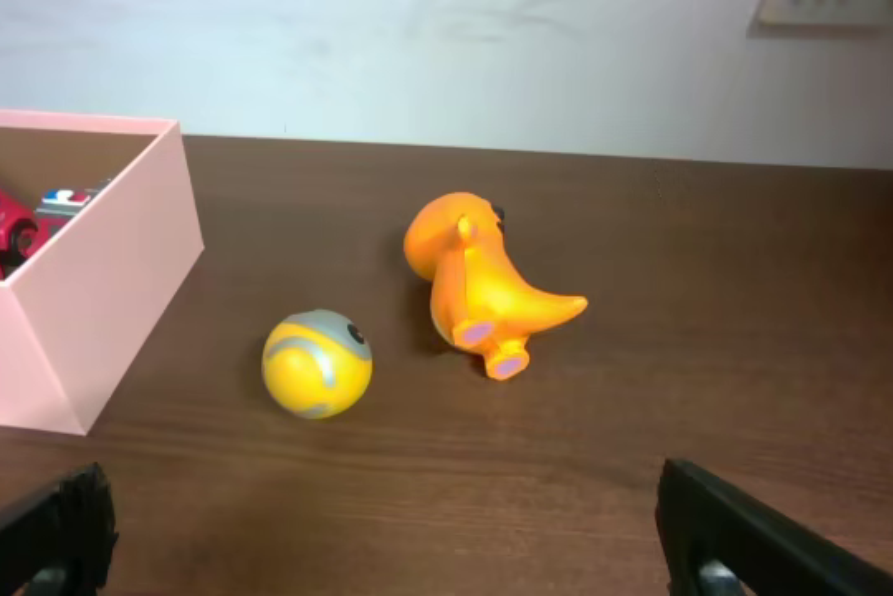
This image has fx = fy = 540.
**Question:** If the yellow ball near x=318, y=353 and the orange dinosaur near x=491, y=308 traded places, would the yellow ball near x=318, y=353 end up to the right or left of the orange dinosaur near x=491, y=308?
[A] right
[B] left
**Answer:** A

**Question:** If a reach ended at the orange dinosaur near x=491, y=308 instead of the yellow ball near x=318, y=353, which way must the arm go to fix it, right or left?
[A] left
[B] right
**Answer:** A

